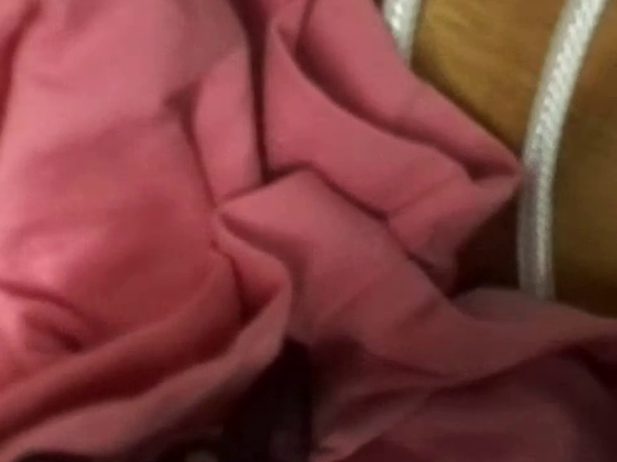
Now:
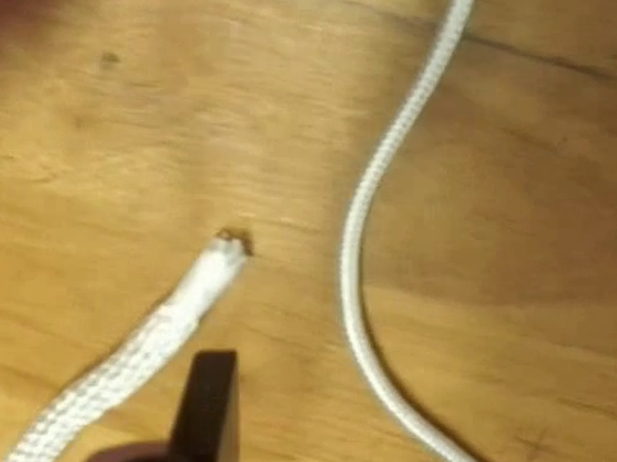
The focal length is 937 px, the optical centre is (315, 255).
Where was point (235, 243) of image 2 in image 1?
out of view
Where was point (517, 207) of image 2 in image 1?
out of view
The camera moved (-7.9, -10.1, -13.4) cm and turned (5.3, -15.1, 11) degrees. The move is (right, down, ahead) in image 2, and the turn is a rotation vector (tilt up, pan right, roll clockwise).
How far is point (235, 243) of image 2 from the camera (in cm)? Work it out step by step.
In image 1: out of view, so can't triangulate
Estimated depth ≈ 26.8 cm
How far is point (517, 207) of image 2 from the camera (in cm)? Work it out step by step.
In image 1: out of view, so can't triangulate
Estimated depth ≈ 25.6 cm
